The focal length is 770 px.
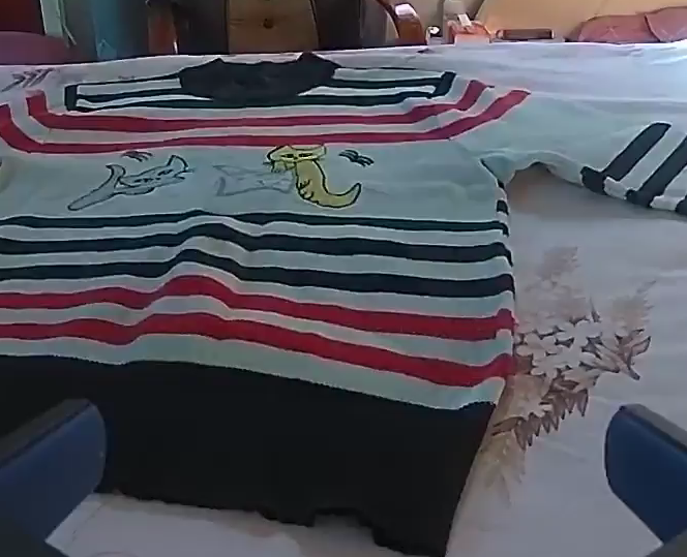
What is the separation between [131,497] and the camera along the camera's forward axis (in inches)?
13.96

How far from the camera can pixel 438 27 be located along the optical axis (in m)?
2.049

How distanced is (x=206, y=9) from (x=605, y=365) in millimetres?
1484

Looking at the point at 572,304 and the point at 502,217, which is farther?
the point at 502,217

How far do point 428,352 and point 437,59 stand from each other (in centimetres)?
47.1

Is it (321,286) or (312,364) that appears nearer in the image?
(312,364)

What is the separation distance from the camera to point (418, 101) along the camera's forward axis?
71.1 cm

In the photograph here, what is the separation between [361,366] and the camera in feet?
1.394

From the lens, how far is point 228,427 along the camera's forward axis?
0.390 metres

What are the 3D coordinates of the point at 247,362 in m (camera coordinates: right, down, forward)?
(-0.053, 0.047, 0.424)

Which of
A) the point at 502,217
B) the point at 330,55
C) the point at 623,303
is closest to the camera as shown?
the point at 623,303

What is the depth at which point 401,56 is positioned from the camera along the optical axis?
0.811 metres

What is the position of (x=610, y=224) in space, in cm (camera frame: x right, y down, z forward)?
(19.8, -3.8, 54.4)

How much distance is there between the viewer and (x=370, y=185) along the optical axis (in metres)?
0.591

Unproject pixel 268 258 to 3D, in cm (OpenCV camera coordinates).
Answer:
(-5.0, -1.3, 51.0)

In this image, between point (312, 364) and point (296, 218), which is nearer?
point (312, 364)

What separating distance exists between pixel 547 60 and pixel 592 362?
0.489 m

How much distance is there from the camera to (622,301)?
0.471m

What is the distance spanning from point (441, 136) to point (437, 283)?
0.212 metres

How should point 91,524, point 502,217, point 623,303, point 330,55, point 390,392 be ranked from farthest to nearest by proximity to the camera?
point 330,55 > point 502,217 > point 623,303 > point 390,392 > point 91,524

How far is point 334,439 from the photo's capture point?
15.14 inches

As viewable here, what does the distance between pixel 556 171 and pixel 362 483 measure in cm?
34.4

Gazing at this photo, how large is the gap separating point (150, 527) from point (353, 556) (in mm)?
96
